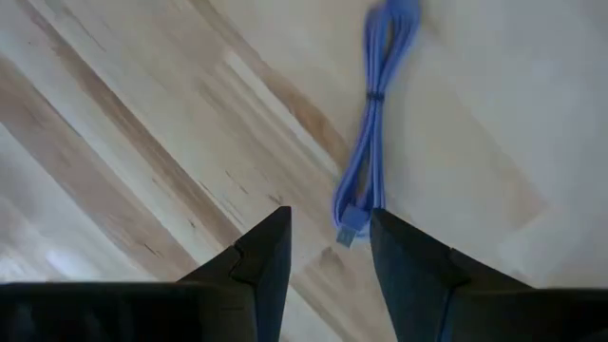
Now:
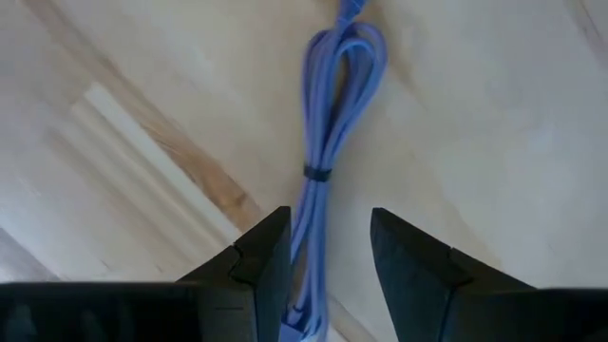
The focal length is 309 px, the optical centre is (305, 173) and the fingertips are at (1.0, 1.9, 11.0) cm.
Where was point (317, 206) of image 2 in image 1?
[376, 120]
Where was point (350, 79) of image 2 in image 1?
[396, 33]
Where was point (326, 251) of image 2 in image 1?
[382, 157]
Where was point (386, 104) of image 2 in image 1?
[422, 49]
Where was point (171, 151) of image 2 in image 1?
[276, 91]
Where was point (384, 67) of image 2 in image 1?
[418, 26]
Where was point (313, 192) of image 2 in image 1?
[373, 110]
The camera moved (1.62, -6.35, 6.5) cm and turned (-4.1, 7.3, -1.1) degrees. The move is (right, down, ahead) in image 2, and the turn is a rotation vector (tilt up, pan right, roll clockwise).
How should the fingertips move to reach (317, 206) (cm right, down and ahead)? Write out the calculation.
Same point in image 1: (376, 120)
Lens distortion: small
With the camera's turn undone = (376, 120) rotated by (4.1, -7.3, 1.1) degrees = (337, 99)
Parallax in y = 99 - 206 = -107 px
Pixels from centre = 99 - 173 = -74 px
Depth = (focal length * move down - pixels from centre * move ahead) / parallax = (309 * (-6.35) - (-74) * 6.5) / (-107) = (-1962.15 - (-481)) / (-107) = -1481.15 / (-107) = 13.8 cm
Right of the camera = (x - centre x) * depth / focal length = (317 - 305) * 13.8 / 309 = 0.5 cm
Down from the camera = (y - centre y) * depth / focal length = (206 - 173) * 13.8 / 309 = 1.5 cm
Offset = (right, down, depth) - fingertips = (0.5, 1.5, 13.8) - (1.0, 1.9, 11.0) = (-0.5, -0.4, 2.8) cm
Would the fingertips close on that exact spot? no
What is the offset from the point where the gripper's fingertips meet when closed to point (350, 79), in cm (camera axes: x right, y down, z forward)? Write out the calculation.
Same point in image 1: (396, 33)
Lens distortion: small
With the camera's turn undone = (396, 33) rotated by (4.1, -7.3, 1.1) degrees = (360, 12)
Parallax in y = 12 - 79 = -67 px
Pixels from centre = 12 - 173 = -161 px
Depth = (focal length * move down - pixels from centre * move ahead) / parallax = (309 * (-6.35) - (-161) * 6.5) / (-67) = (-1962.15 - (-1046.5)) / (-67) = -915.65 / (-67) = 13.7 cm
Right of the camera = (x - centre x) * depth / focal length = (350 - 305) * 13.7 / 309 = 2.0 cm
Down from the camera = (y - centre y) * depth / focal length = (79 - 173) * 13.7 / 309 = -4.2 cm
Offset = (right, down, depth) - fingertips = (2.0, -4.2, 13.7) - (1.0, 1.9, 11.0) = (1.0, -6.1, 2.7) cm
Would the fingertips close on that exact spot? no
